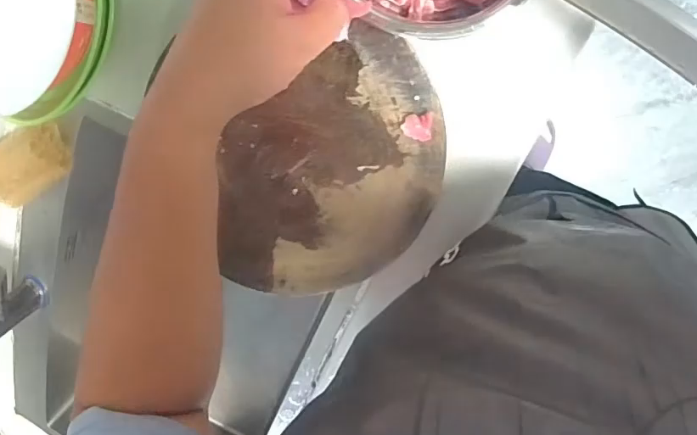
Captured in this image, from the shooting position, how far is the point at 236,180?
48.6cm

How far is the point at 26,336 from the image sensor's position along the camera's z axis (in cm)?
71.1

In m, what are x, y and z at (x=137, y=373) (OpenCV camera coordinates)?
(-0.128, 0.092, 0.287)

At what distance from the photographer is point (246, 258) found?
507 millimetres

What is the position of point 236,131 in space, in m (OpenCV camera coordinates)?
(-0.104, -0.080, 0.476)

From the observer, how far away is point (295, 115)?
0.459 m

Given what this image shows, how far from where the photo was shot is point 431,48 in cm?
116.0

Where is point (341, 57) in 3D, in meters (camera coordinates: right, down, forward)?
(-0.007, -0.136, 0.429)

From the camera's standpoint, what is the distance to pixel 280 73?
261mm

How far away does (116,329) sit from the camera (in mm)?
280

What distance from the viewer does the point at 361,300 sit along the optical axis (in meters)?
0.552

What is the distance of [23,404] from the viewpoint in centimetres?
73.6
